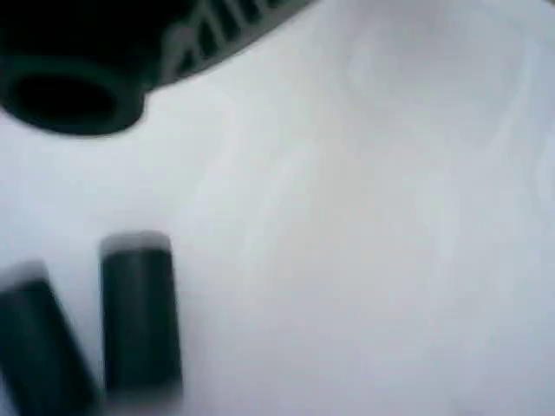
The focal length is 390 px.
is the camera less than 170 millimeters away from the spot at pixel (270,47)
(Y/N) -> N.
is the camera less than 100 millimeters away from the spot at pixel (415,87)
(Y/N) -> N.
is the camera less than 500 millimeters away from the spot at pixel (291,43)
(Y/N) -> Y.
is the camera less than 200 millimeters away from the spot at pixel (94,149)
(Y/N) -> N.
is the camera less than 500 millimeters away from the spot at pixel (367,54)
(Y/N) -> Y.
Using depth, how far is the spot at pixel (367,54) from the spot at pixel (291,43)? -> 4.4 centimeters
